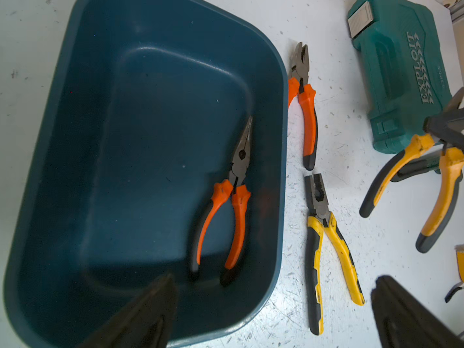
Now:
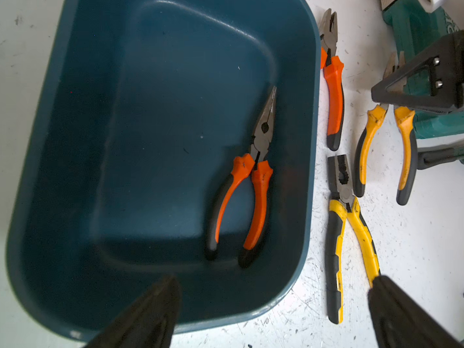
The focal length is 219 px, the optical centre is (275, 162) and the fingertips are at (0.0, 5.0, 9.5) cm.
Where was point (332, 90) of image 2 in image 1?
[306, 115]
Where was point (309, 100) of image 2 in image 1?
[279, 130]
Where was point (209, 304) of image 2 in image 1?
[192, 321]
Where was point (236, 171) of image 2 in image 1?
[215, 196]
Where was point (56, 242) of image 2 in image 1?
[48, 273]
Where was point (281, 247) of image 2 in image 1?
[259, 265]
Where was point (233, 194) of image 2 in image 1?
[213, 218]
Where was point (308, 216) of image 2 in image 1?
[280, 236]
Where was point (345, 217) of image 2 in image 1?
[322, 232]
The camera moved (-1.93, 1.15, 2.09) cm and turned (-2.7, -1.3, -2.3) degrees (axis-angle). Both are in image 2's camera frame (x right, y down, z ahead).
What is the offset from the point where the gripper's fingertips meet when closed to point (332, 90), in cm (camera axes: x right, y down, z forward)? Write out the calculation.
Match in image 1: (306, 115)
Lens distortion: small
Without the rotation = (306, 115) rotated by (2.7, 1.3, 2.3) degrees = (314, 105)
Disparity in x = 314 - 332 = -18 px
Pixels from centre = 314 - 275 = 39 px
Depth = (focal length * move right - pixels from centre * move ahead) / disparity = (219 * (-1.93) - 39 * 2.09) / (-18) = (-422.67 - 81.51) / (-18) = -504.18 / (-18) = 28.0 cm
Right of the camera: about 7.3 cm
Down from the camera: about -8.6 cm
From the fingertips = (right, down, depth) - fingertips = (7.3, -8.6, 28.0) - (0.0, 5.0, 9.5) = (7.3, -13.6, 18.5) cm
Between the fingers? no
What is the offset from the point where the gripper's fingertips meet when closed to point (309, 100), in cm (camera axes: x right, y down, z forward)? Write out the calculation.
Match in image 1: (279, 130)
Lens distortion: small
Without the rotation = (279, 130) rotated by (2.7, 1.3, 2.3) degrees = (286, 120)
Disparity in x = 286 - 309 = -23 px
Pixels from centre = 286 - 275 = 11 px
Depth = (focal length * move right - pixels from centre * move ahead) / disparity = (219 * (-1.93) - 11 * 2.09) / (-23) = (-422.67 - 22.99) / (-23) = -445.66 / (-23) = 19.4 cm
Right of the camera: about 3.0 cm
Down from the camera: about -5.1 cm
From the fingertips = (right, down, depth) - fingertips = (3.0, -5.1, 19.4) - (0.0, 5.0, 9.5) = (3.0, -10.1, 9.9) cm
Between the fingers? no
